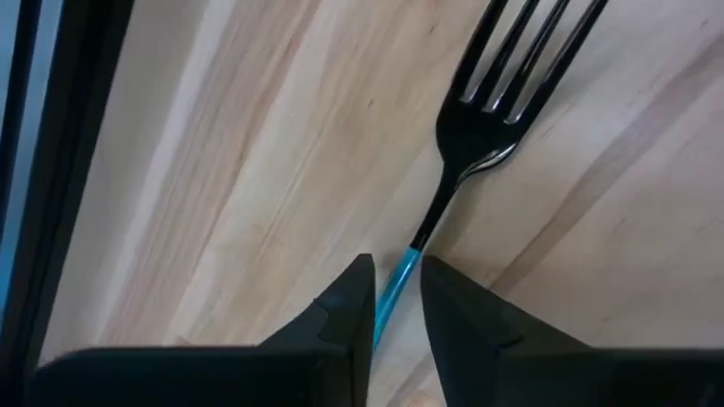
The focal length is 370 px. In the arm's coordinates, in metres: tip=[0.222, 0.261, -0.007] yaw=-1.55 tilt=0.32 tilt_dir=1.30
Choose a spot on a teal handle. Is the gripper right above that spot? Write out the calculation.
Teal handle: pixel (396, 285)
Going straight down, the gripper lands at: (399, 269)
Gap right in the image: about 0.000 m
Gap up in the image: about -0.005 m
Image right, in the arm's axes = (cos(yaw), sin(yaw)) = (cos(-1.55), sin(-1.55)) = (0.021, -1.000)
Image up, in the arm's axes = (-sin(yaw), cos(yaw)) = (1.000, 0.021)
Move = gap right * image right + gap up * image up = 0.000 * (0.021, -1.000) + (-0.005) * (1.000, 0.021) = (-0.005, 0.000) m
Goal = tip + move = (0.222, 0.261) + (-0.005, 0.000) = (0.217, 0.261) m
Distance to move = sqrt((-0.005)^2 + 0.000^2) = 0.005 m
Lined up (within 0.02 m)? 0.005 < 0.02, so yes
